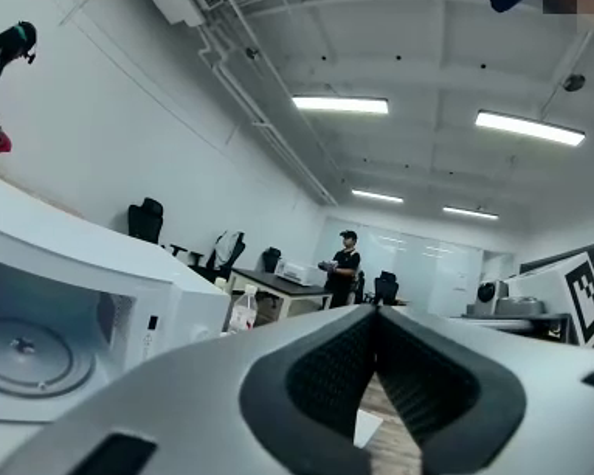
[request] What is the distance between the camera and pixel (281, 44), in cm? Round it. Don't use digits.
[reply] Two hundred sixty-three centimetres.
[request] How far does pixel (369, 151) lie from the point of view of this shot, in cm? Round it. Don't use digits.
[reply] Four hundred sixty-one centimetres.
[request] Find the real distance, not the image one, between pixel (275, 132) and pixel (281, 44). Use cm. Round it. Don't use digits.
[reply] One hundred twenty-nine centimetres.
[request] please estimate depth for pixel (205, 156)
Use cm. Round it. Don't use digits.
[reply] Three hundred thirty centimetres.
